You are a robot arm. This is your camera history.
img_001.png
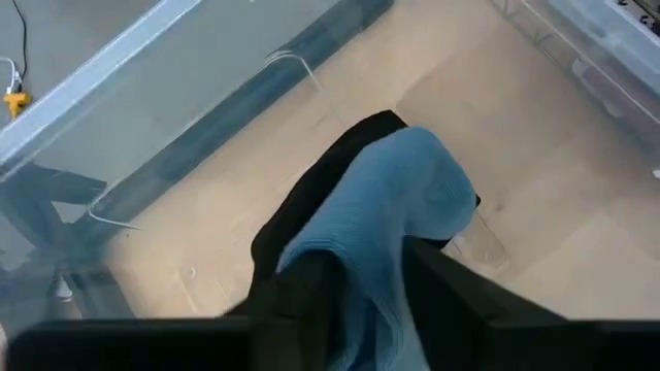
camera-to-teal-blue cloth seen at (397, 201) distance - 10 cm
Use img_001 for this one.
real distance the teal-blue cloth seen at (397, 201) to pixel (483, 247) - 14 cm
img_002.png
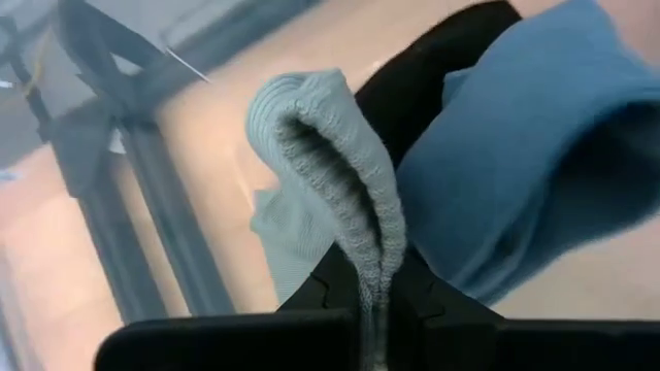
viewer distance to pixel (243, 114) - 24 cm
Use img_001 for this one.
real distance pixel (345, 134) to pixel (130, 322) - 21 cm
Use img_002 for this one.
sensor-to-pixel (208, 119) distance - 25 cm
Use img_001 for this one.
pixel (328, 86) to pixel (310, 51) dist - 3 cm
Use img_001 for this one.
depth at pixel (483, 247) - 21 cm
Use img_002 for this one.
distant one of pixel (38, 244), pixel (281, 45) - pixel (38, 244)
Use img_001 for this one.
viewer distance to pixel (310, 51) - 25 cm
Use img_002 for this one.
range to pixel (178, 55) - 25 cm
